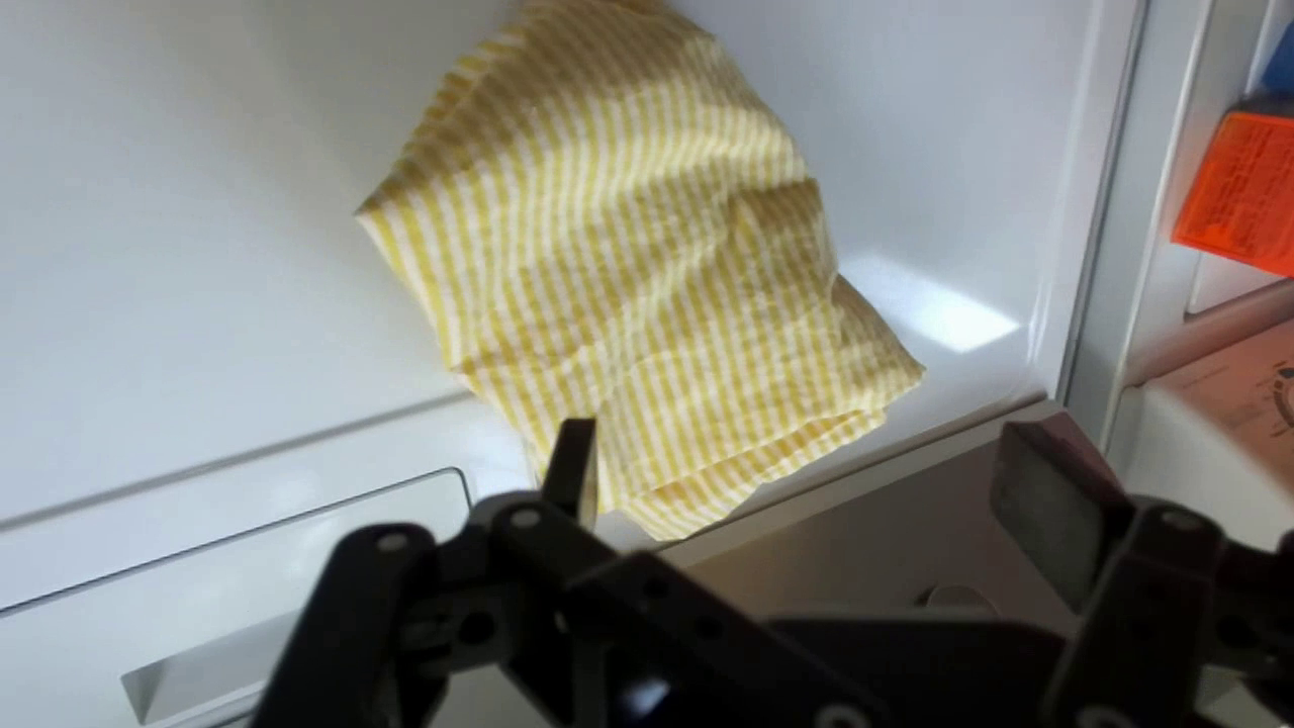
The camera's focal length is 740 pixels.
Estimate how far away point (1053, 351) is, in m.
0.563
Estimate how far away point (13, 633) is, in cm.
31.4
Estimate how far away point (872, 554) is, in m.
0.470
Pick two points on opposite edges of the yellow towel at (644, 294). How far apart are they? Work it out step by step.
True span ≈ 22.8 cm
Opposite edges: (491, 40), (759, 484)
Span in pixels = √((759 − 491)² + (484 − 40)²) = 519 px
